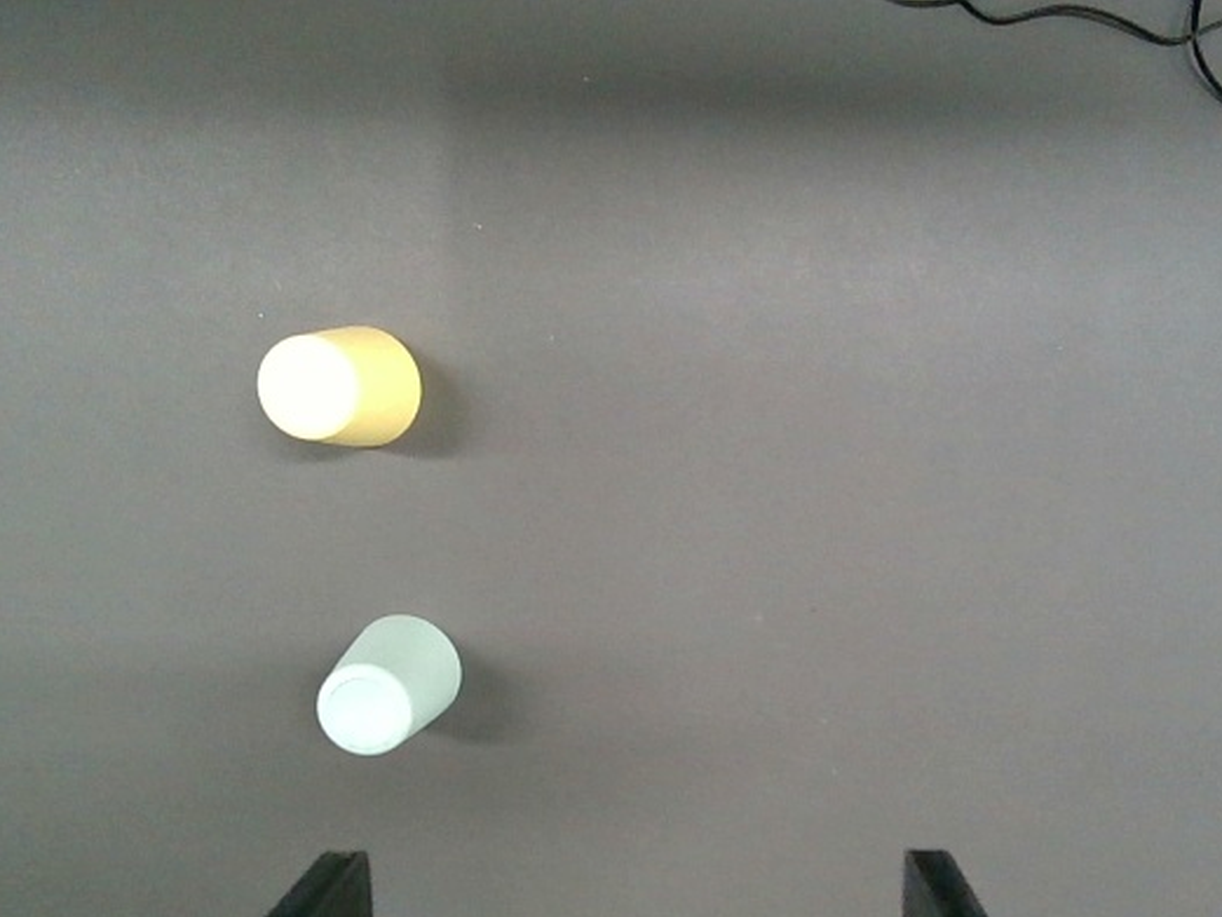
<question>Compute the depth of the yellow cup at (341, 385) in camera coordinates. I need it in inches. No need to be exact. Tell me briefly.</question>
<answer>Around 20 in.</answer>
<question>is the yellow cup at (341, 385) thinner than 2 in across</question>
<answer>nope</answer>
